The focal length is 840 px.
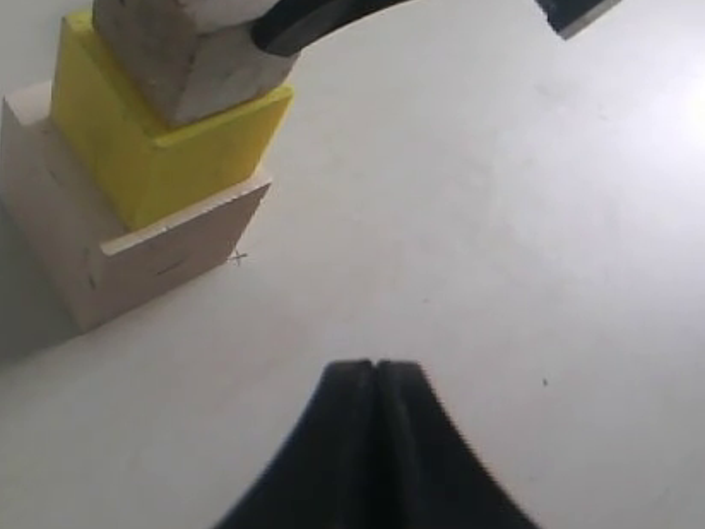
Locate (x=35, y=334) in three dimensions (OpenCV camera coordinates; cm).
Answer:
(-13.6, 3.0, 37.2)

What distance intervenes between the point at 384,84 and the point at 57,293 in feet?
0.757

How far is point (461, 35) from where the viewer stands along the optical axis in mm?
551

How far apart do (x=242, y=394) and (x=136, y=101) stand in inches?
6.40

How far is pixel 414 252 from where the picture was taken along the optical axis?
0.462 m

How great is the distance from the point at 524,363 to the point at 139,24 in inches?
11.18

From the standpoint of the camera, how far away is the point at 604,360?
0.477 m

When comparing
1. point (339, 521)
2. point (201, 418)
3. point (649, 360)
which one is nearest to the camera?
point (339, 521)

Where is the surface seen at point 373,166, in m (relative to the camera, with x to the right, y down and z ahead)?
(0.012, -0.056, 0.478)

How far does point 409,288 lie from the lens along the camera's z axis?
45.1cm

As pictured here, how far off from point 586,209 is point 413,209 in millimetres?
122

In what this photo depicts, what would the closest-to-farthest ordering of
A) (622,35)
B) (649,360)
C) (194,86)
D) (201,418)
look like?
(194,86) < (201,418) < (649,360) < (622,35)

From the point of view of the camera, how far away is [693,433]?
477 mm

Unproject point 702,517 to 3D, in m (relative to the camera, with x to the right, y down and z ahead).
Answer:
(0.184, 0.132, 0.454)

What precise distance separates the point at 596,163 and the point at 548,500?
0.739 feet

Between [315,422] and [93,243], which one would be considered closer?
[315,422]

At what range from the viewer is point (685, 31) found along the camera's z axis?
2.116ft

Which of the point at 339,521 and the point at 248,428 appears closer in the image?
the point at 339,521

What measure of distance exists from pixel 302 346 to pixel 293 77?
6.45 inches

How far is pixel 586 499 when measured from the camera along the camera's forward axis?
435mm

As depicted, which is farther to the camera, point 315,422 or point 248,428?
point 248,428

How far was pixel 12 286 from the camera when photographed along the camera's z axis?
1.235 feet

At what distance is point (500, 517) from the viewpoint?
80 mm
